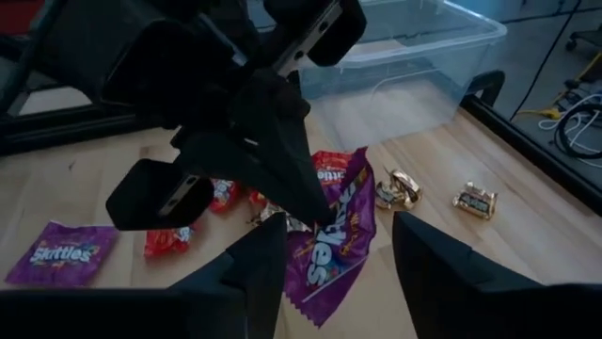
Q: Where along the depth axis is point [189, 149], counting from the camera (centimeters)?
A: Roughly 16.5 centimeters.
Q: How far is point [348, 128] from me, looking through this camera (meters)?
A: Roughly 0.415 meters from the viewpoint.
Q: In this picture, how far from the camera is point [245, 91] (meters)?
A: Roughly 0.150 meters.
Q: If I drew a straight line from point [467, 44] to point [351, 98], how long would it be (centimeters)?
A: Just about 15.4 centimeters.
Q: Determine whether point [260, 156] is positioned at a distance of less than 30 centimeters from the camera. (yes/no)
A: yes
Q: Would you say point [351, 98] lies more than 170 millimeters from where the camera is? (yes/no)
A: yes
